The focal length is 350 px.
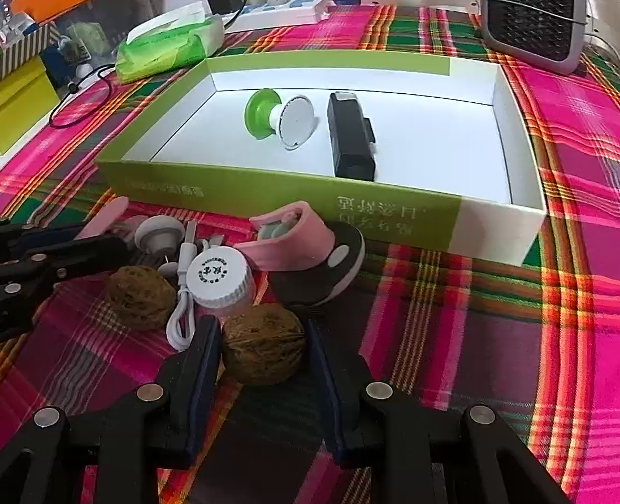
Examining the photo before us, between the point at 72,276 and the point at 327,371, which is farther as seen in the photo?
the point at 72,276

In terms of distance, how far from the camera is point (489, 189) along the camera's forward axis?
173mm

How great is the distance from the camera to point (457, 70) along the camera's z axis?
211mm

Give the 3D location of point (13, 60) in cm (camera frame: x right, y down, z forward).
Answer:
(-41.6, -27.9, 30.4)

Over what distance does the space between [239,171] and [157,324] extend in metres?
0.078

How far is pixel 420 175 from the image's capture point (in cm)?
18.7

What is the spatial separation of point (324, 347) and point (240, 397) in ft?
0.158

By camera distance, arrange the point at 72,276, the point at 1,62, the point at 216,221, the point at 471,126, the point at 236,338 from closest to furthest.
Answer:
the point at 236,338 → the point at 72,276 → the point at 216,221 → the point at 471,126 → the point at 1,62

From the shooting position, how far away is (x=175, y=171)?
16.6 cm

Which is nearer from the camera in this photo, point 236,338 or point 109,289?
point 236,338

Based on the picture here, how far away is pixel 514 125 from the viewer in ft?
0.549

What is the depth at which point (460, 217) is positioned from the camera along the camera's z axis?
13.4 cm

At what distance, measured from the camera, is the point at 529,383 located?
4.36 inches

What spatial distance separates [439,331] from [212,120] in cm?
22.6

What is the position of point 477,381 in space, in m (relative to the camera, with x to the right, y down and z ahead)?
(0.066, 0.049, 0.117)

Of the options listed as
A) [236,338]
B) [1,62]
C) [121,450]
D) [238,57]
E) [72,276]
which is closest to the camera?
[121,450]

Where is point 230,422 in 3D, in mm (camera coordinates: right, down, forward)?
(-28, 66, 119)

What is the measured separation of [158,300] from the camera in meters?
0.138

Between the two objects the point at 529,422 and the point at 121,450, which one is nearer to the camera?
the point at 121,450

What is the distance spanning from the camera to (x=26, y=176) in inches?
10.76

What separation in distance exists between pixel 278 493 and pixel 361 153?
15.0 cm

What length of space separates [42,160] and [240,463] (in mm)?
367

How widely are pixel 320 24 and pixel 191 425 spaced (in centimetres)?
47.8
